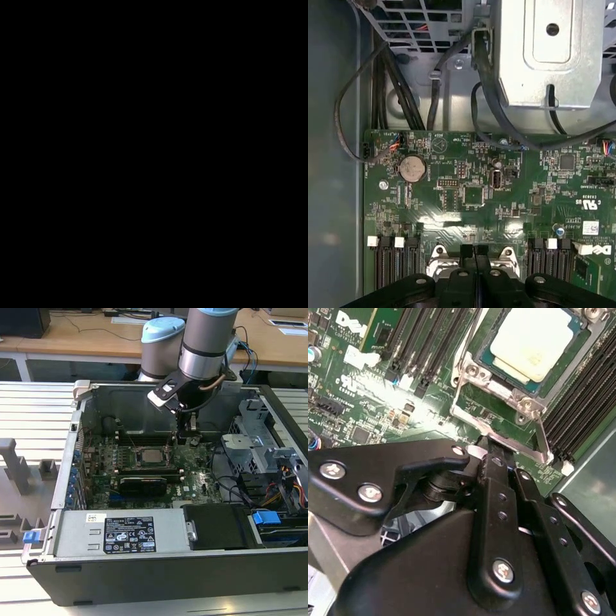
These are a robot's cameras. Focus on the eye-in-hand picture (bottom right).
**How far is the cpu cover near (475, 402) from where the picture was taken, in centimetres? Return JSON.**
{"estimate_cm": 19.1}

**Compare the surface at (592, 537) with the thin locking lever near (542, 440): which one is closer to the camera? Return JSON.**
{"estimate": "surface at (592, 537)"}

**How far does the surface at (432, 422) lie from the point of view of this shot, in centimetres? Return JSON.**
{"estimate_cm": 19.9}

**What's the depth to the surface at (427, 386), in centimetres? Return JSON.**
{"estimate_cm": 17.2}

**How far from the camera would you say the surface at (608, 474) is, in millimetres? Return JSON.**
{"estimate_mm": 180}

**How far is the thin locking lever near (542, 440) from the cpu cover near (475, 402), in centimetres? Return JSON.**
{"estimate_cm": 5.7}

